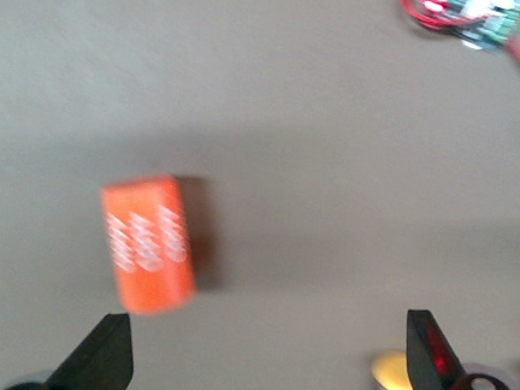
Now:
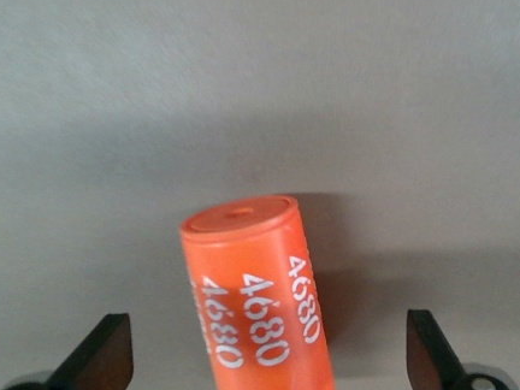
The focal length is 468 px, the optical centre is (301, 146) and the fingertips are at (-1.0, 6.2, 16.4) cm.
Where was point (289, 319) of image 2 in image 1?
[163, 246]
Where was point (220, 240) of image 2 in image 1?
[124, 195]
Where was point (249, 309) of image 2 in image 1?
[139, 237]
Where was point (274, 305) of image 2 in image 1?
[155, 237]
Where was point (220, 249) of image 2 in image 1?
[124, 200]
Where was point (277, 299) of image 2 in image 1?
[157, 233]
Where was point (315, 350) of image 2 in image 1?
[181, 268]
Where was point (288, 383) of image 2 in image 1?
[161, 283]
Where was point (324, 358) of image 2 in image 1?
[187, 274]
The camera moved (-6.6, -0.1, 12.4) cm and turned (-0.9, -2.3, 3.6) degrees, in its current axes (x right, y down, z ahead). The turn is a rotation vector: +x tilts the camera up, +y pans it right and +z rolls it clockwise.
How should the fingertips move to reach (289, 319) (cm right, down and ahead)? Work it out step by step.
Match in image 1: (163, 246)
Lens distortion: small
Without the rotation = (163, 246) rotated by (0.9, 2.3, -3.6) degrees = (190, 245)
Disparity in x = 190 - 289 = -99 px
Pixels from centre = 190 - 301 = -111 px
Depth = (focal length * move right - pixels from centre * move ahead) / disparity = (468 * (-6.6) - (-111) * 12.4) / (-99) = (-3088.8 - (-1376.4)) / (-99) = -1712.4 / (-99) = 17.3 cm
Right of the camera = (x - centre x) * depth / focal length = (289 - 301) * 17.3 / 468 = -0.4 cm
Down from the camera = (y - centre y) * depth / focal length = (319 - 146) * 17.3 / 468 = 6.4 cm
Offset = (right, down, depth) - fingertips = (-0.4, 6.4, 17.3) - (-1.0, 6.2, 16.4) = (0.6, 0.2, 0.9) cm
Between the fingers? maybe
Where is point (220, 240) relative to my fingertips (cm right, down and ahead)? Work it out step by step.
Match in image 1: (124, 195)
Lens distortion: small
Without the rotation = (124, 195) rotated by (0.9, 2.3, -3.6) degrees = (149, 197)
Disparity in x = 149 - 220 = -71 px
Pixels from centre = 149 - 301 = -152 px
Depth = (focal length * move right - pixels from centre * move ahead) / disparity = (468 * (-6.6) - (-152) * 12.4) / (-71) = (-3088.8 - (-1884.8)) / (-71) = -1204 / (-71) = 17.0 cm
Right of the camera = (x - centre x) * depth / focal length = (220 - 301) * 17.0 / 468 = -2.9 cm
Down from the camera = (y - centre y) * depth / focal length = (240 - 146) * 17.0 / 468 = 3.4 cm
Offset = (right, down, depth) - fingertips = (-2.9, 3.4, 17.0) - (-1.0, 6.2, 16.4) = (-1.9, -2.8, 0.6) cm
Between the fingers? no
